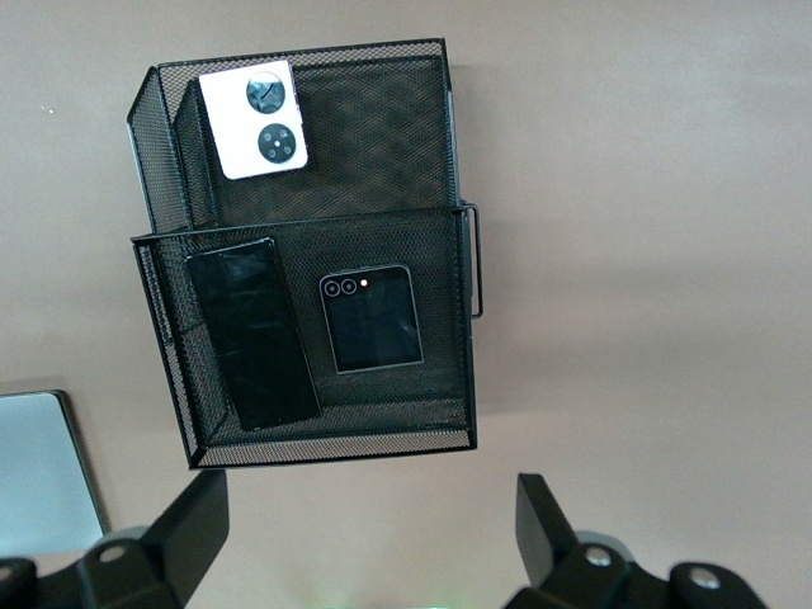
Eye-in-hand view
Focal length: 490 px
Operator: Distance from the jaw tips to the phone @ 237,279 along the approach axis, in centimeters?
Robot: 23.3
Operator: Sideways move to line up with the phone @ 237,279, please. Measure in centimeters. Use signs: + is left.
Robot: 12.2
